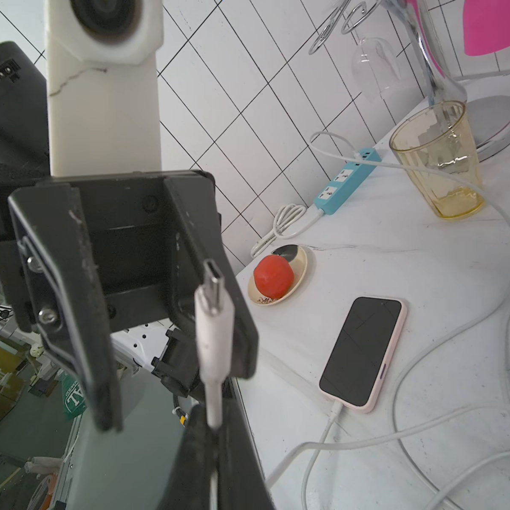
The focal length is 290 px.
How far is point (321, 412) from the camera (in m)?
0.385
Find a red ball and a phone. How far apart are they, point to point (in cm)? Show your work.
Red ball: pixel (272, 271), depth ≈ 56.4 cm
Phone: pixel (351, 379), depth ≈ 37.3 cm
Offset across the image ≈ 13.7 cm
Depth offset = 56.4 - 37.3 = 19.1 cm
Distance = √(offset across the image² + depth offset²) = √(13.7² + 19.1²) = 23.5 cm
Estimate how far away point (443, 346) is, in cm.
33.4
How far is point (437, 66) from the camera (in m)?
0.434
